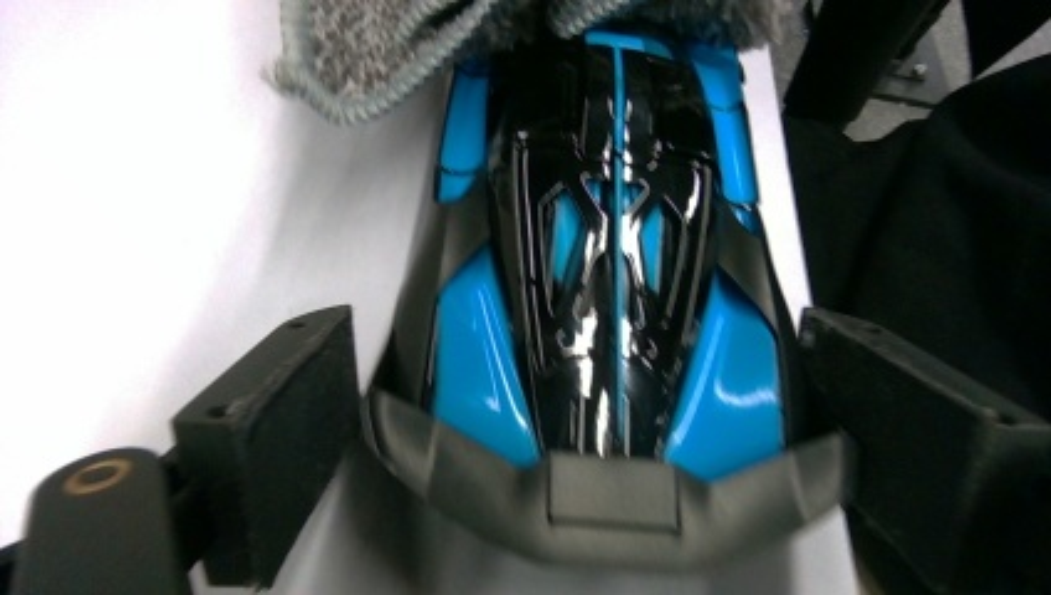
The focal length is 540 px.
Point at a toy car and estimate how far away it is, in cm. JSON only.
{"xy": [578, 412], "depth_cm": 6.8}
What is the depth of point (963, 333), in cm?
19.9
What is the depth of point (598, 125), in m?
0.083
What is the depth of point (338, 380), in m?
0.081
